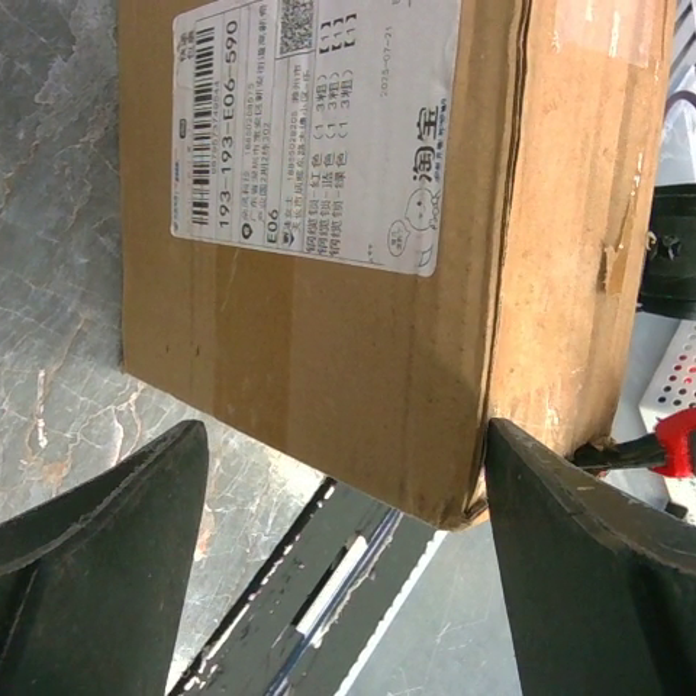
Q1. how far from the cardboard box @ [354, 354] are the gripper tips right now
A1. 0.019m

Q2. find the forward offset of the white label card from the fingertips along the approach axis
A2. 0.073m

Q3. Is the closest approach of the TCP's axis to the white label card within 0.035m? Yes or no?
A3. No

